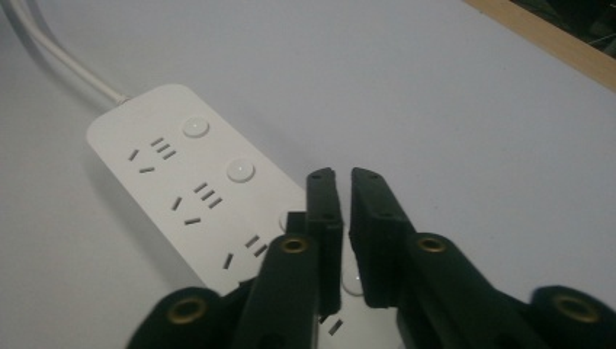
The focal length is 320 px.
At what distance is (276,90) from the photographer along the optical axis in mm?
254

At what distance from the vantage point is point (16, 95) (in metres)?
0.231

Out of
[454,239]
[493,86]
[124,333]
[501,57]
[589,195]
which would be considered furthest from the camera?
[501,57]

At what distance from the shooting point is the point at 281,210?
0.164m

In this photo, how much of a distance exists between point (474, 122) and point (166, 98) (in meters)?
0.229

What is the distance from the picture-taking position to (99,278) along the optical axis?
0.168m

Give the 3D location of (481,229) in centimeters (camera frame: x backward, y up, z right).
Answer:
(-20.2, -3.5, 11.2)

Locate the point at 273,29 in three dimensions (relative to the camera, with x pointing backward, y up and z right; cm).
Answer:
(-29.8, 13.6, -3.2)

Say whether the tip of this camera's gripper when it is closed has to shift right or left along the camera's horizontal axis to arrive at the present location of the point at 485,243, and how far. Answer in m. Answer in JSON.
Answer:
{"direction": "right", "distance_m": 0.103}

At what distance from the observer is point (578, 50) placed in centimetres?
31.9

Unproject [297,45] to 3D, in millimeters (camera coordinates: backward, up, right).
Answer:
(-288, 117, -10)

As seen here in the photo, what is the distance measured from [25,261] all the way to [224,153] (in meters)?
0.121

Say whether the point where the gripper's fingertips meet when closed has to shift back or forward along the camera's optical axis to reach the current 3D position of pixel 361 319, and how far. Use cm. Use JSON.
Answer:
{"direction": "forward", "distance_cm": 2.2}

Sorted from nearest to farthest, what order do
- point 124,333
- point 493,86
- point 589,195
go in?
1. point 124,333
2. point 589,195
3. point 493,86

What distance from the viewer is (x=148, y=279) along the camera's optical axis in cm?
16.9

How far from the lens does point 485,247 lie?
0.639 ft

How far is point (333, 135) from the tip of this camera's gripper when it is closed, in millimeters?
126

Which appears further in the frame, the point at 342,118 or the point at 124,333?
the point at 342,118

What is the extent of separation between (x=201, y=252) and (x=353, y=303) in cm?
7.4

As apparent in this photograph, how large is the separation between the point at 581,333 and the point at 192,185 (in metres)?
0.158

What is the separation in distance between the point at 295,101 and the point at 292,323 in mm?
216

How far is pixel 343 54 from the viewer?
28.6 centimetres

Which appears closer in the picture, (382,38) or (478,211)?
(478,211)

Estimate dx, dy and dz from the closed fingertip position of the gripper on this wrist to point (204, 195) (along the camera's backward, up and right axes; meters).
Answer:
(-0.052, -0.005, -0.063)

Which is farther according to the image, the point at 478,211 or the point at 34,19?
the point at 34,19

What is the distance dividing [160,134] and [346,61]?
0.565 feet

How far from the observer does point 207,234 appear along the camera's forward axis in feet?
0.504
